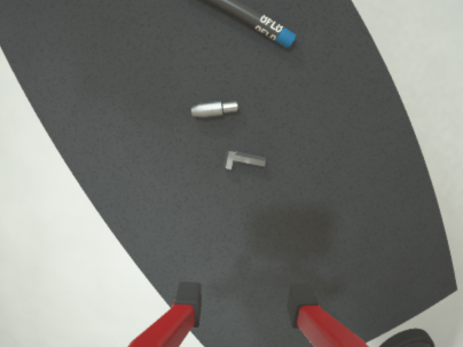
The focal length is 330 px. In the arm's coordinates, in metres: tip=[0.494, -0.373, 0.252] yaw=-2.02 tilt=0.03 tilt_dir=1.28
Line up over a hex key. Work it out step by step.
Hex key: at (242, 159)
Going straight down, the gripper lands at: (242, 185)
Error right in the image: about -0.001 m
Error up in the image: about 0.026 m
Image right, in the arm's axes = (cos(yaw), sin(yaw)) = (cos(-2.02), sin(-2.02)) = (-0.434, -0.901)
Image up, in the arm's axes = (-sin(yaw), cos(yaw)) = (0.901, -0.434)
Move = error right * image right + error up * image up = -0.001 * (-0.434, -0.901) + 0.026 * (0.901, -0.434) = (0.024, -0.010) m
New position = tip + move = (0.494, -0.373) + (0.024, -0.010) = (0.518, -0.383) m
Length of the move = sqrt(0.024^2 + (-0.010)^2) = 0.026 m
Lined up before moving (within 0.02 m)? 0.026 >= 0.02, so no
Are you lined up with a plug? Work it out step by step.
Plug: at (213, 109)
Going straight down, the gripper lands at: (242, 185)
Error right in the image: about -0.026 m
Error up in the image: about 0.070 m
Image right, in the arm's axes = (cos(yaw), sin(yaw)) = (cos(-2.02), sin(-2.02)) = (-0.434, -0.901)
Image up, in the arm's axes = (-sin(yaw), cos(yaw)) = (0.901, -0.434)
Move = error right * image right + error up * image up = -0.026 * (-0.434, -0.901) + 0.070 * (0.901, -0.434) = (0.074, -0.007) m
New position = tip + move = (0.494, -0.373) + (0.074, -0.007) = (0.568, -0.380) m
Length of the move = sqrt(0.074^2 + (-0.007)^2) = 0.074 m
Lined up (within 0.02 m)? 0.074 >= 0.02, so no
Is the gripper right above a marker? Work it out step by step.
Marker: at (232, 7)
Going straight down, the gripper lands at: (242, 185)
Error right in the image: about -0.013 m
Error up in the image: about 0.156 m
Image right, in the arm's axes = (cos(yaw), sin(yaw)) = (cos(-2.02), sin(-2.02)) = (-0.434, -0.901)
Image up, in the arm's axes = (-sin(yaw), cos(yaw)) = (0.901, -0.434)
Move = error right * image right + error up * image up = -0.013 * (-0.434, -0.901) + 0.156 * (0.901, -0.434) = (0.146, -0.056) m
New position = tip + move = (0.494, -0.373) + (0.146, -0.056) = (0.640, -0.429) m
Length of the move = sqrt(0.146^2 + (-0.056)^2) = 0.156 m
Lined up (within 0.02 m)? 0.156 >= 0.02, so no
